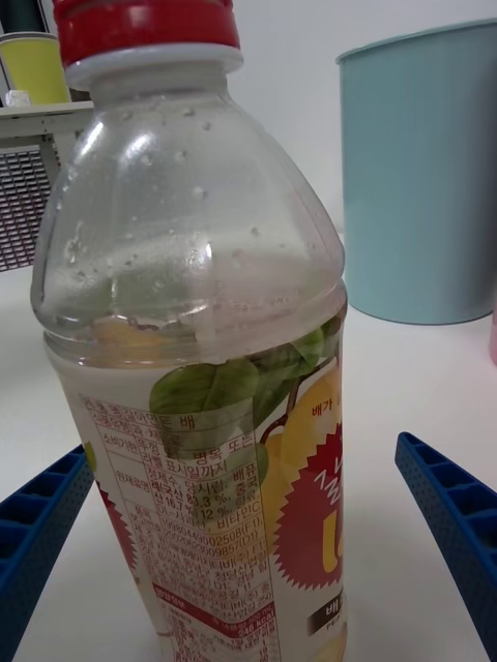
In this picture, how far from the camera is the bottle at (197, 342)? Use centimetres. Answer in a sentence.
It's 6.5 centimeters away.
In this picture, how far from the camera is the spot at pixel (47, 154)? Use centimetres. Answer in a sentence.
It's 145.4 centimeters away.
In this picture, how far from the camera is the spot at pixel (106, 282)? Use centimetres. Answer in a sentence.
It's 6.4 centimeters away.
In this picture, how far from the camera is the spot at pixel (109, 193)? Use centimetres. Answer in a sentence.
It's 6.6 centimeters away.
In this picture, how far from the camera is the spot at pixel (163, 528)? Use centimetres. Answer in a sentence.
It's 8.9 centimeters away.
In this picture, how far from the camera is the spot at pixel (30, 591)? Use centimetres. Answer in a sentence.
It's 9.1 centimeters away.
Depth of the spot at pixel (315, 83) minus depth of the spot at pixel (113, 514)? Use centimetres. Tell me briefly.
Looks like 55.3 centimeters.
Checking: how far is the bottle at (197, 342) from the spot at pixel (163, 528)? Use centimetres. Tell me briefly.
4.9 centimeters or so.
